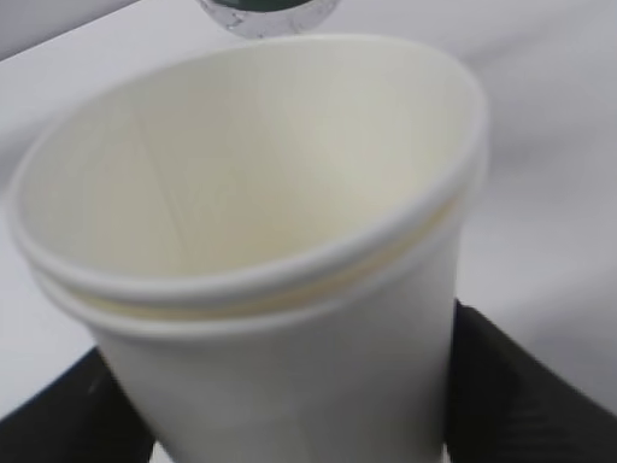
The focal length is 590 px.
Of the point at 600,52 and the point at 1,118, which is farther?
the point at 1,118

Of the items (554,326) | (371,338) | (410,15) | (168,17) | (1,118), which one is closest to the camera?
(371,338)

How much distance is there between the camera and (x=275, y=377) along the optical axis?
0.074 m

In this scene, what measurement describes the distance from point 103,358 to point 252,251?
46 millimetres

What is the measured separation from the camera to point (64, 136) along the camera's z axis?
0.323 ft

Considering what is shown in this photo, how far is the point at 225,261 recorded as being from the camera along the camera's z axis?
132 mm

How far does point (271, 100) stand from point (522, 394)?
70mm

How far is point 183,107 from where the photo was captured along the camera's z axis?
0.116m

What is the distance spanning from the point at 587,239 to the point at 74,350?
0.215 m

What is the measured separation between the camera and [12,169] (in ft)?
1.382

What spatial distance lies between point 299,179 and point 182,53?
394mm

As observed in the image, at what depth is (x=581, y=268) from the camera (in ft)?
0.691

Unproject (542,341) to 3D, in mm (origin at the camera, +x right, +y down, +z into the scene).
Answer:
(76, 36, 195)

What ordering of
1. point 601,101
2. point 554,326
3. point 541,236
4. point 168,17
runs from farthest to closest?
point 168,17
point 601,101
point 541,236
point 554,326

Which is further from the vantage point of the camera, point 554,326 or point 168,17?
point 168,17

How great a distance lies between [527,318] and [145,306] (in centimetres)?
16.5

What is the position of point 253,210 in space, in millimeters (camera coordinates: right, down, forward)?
(-12, -5, 130)

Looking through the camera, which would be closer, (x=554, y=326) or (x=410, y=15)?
(x=554, y=326)

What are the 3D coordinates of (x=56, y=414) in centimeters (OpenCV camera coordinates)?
(-3.4, 2.5, 8.1)

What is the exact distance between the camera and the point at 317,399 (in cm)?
7.9

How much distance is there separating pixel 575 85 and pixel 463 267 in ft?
0.415

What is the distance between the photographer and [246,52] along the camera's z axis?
0.114 metres

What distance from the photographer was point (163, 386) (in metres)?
0.079
